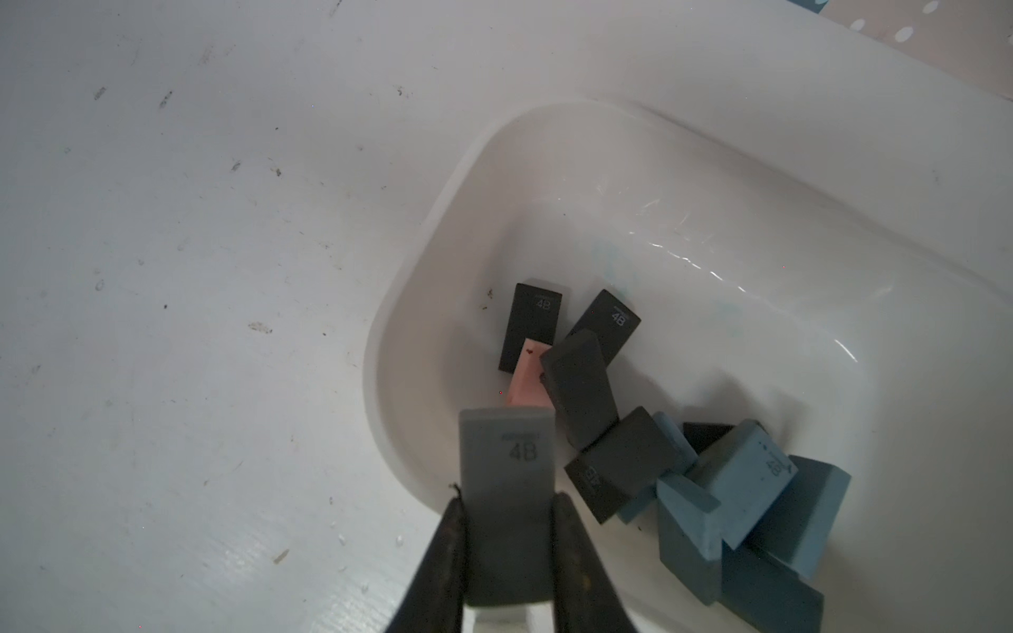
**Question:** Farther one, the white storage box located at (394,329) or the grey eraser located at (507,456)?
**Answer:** The white storage box.

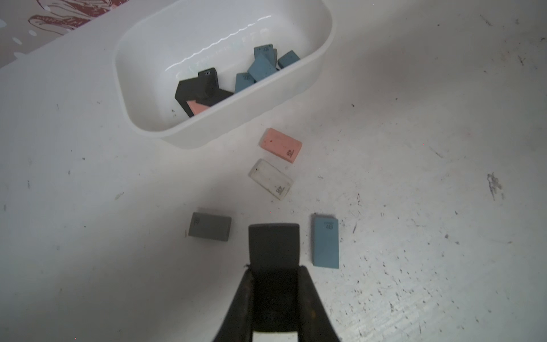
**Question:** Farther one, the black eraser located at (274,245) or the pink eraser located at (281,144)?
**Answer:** The pink eraser.

